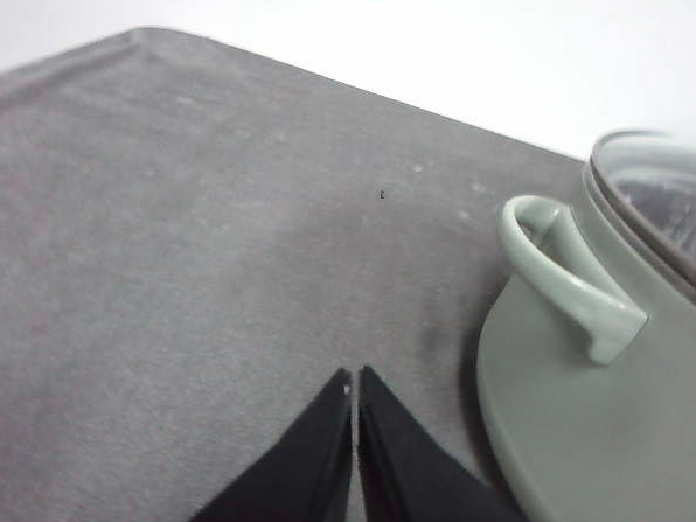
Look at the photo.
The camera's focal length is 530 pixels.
The spot at (395, 409) lies at roughly 4.1 inches from the camera.
The spot at (290, 224) lies at roughly 15.7 inches from the camera.
The spot at (185, 51) lies at roughly 25.7 inches from the camera.
The spot at (484, 155) lies at roughly 25.1 inches from the camera.
The spot at (103, 333) lies at roughly 10.7 inches from the camera.
The spot at (345, 331) lies at roughly 12.5 inches from the camera.
